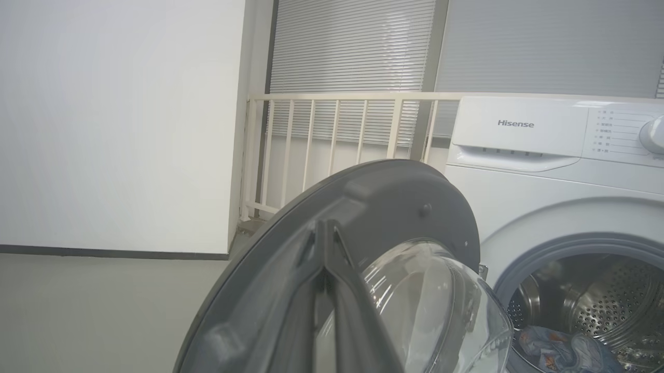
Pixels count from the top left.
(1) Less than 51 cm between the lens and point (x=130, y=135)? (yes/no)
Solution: No.
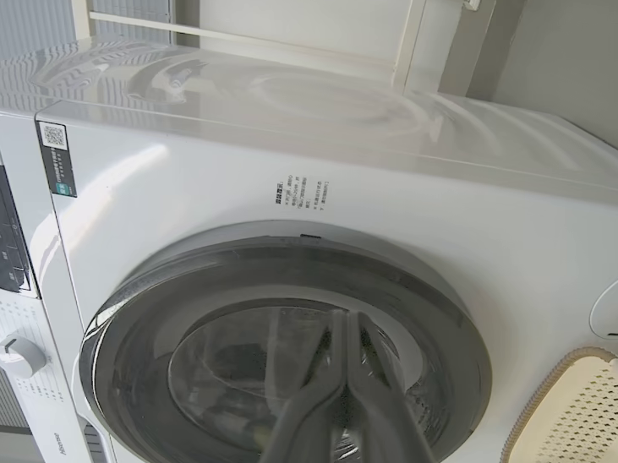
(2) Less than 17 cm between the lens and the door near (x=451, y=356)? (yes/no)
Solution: No.
